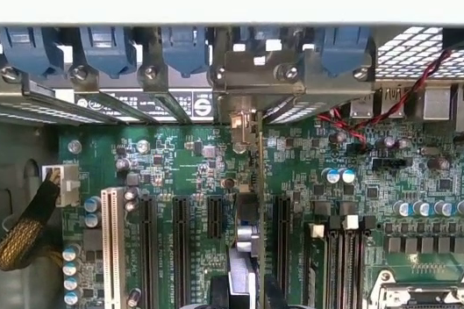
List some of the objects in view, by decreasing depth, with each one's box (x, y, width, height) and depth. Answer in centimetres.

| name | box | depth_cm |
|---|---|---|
| black expansion slot | [273, 196, 18, 100] | 20.9 |
| black expansion slot | [207, 196, 16, 43] | 20.8 |
| white power connector | [42, 164, 39, 43] | 19.6 |
| blue plastic clip | [239, 25, 42, 29] | 9.6 |
| blue plastic clip | [161, 26, 49, 52] | 8.7 |
| blue plastic clip | [80, 26, 57, 53] | 8.7 |
| blue plastic clip | [316, 26, 54, 50] | 8.6 |

